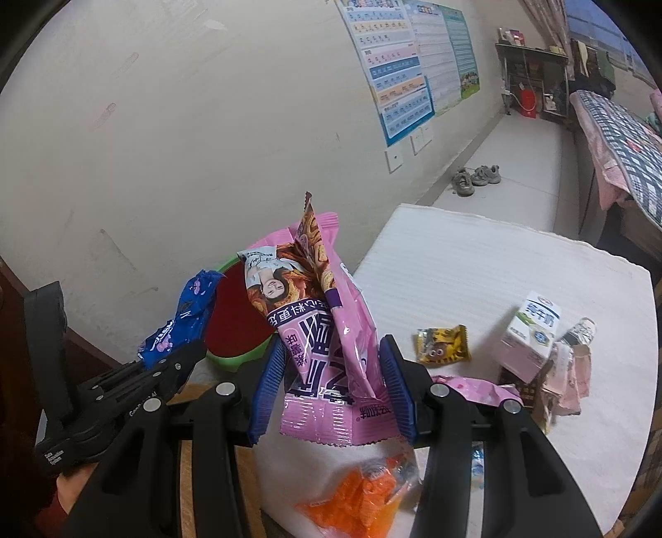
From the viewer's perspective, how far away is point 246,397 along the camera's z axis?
0.073 metres

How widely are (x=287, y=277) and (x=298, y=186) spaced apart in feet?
1.805

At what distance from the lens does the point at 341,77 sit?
1.766 ft

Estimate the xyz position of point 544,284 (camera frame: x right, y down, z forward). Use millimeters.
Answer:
(296, 7, 263)

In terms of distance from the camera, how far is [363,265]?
398 millimetres

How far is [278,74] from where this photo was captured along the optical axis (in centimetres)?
43.4

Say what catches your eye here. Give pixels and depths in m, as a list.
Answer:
- white foam mat [476, 265]: 0.326 m
- bin [236, 323]: 0.515 m
- milk carton [532, 335]: 0.176 m
- yellow wrapper [443, 346]: 0.249 m
- orange wrapper [364, 497]: 0.164 m
- blue wrapper [182, 319]: 0.198 m

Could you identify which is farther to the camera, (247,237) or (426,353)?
(247,237)

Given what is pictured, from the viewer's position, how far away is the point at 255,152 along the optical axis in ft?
1.640

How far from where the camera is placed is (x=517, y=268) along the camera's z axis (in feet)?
0.970

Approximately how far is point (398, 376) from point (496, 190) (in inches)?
52.21

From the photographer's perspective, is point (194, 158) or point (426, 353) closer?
point (426, 353)

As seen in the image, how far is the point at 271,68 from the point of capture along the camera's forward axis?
415mm

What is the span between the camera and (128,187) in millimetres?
344

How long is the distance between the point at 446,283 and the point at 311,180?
46.0 cm

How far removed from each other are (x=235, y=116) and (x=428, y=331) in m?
0.537

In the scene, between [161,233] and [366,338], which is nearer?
[366,338]

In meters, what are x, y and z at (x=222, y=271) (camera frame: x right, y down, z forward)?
(-0.217, -0.016, 0.472)
